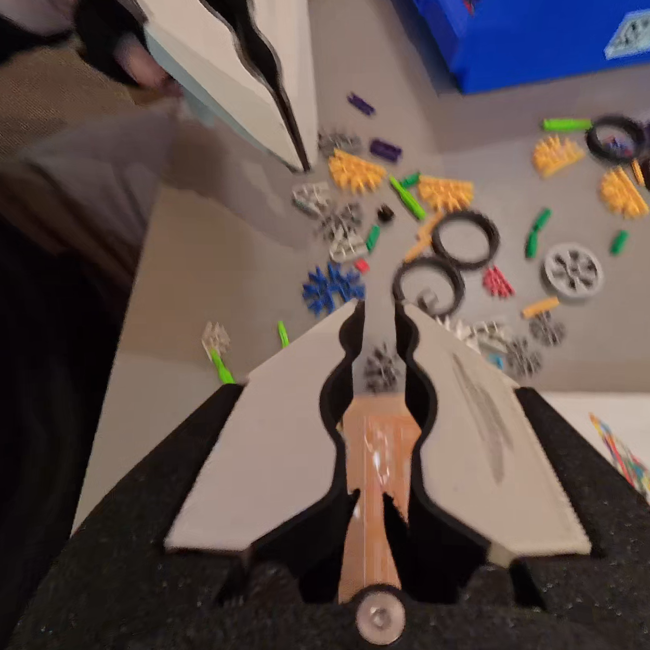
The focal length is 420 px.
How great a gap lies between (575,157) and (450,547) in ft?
1.034

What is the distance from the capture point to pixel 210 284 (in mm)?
269

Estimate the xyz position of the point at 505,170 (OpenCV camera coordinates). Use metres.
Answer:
(0.130, -0.110, 0.291)

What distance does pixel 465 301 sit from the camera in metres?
0.254

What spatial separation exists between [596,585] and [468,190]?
0.885ft

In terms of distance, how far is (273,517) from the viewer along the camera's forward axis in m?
0.067

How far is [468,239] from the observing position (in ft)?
0.888

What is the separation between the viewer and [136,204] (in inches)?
16.07

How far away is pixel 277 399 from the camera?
0.305 ft

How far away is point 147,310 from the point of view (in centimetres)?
26.4

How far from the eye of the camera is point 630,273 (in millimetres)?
254

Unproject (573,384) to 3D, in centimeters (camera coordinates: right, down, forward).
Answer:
(14.9, 3.5, 22.9)

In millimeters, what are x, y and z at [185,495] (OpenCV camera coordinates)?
(-23, 29, 73)

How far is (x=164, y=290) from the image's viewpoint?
0.881 feet
